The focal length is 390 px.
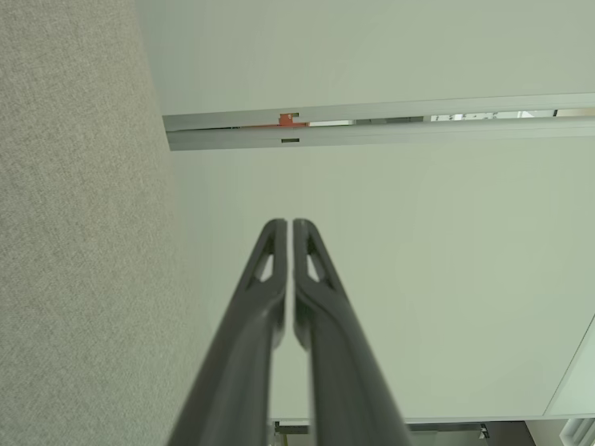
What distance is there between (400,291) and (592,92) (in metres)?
0.531

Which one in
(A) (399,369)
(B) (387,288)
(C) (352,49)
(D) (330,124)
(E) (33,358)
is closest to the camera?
(E) (33,358)

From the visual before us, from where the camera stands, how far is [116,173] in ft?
0.917

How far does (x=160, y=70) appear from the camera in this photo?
669mm

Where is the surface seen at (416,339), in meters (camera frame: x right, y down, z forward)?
(0.300, 0.292, 1.005)

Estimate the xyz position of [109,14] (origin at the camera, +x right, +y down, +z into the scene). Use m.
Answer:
(-0.141, -0.157, 0.278)

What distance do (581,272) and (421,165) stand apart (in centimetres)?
46.5

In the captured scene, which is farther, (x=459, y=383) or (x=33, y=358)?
(x=459, y=383)

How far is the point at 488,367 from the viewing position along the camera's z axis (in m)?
1.052

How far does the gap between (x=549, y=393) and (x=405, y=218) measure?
72.9cm

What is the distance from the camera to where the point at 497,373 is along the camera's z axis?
106.5 cm

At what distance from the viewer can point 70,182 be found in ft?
0.740

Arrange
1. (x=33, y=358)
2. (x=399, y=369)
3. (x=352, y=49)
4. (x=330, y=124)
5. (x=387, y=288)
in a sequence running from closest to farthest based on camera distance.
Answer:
(x=33, y=358), (x=352, y=49), (x=330, y=124), (x=387, y=288), (x=399, y=369)

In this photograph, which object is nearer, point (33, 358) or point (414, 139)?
point (33, 358)

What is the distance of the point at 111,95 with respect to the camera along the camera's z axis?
277mm

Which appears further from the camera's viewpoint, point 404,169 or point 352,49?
point 404,169

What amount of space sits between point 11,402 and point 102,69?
0.214m

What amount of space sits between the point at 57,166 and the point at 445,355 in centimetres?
104.2

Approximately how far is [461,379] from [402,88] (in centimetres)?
81.5

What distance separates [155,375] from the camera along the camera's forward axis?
1.114 feet

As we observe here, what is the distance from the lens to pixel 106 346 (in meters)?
0.261

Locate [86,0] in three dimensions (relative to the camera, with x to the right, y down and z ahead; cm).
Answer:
(-14.2, -15.0, 24.7)

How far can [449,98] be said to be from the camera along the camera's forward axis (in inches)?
27.18
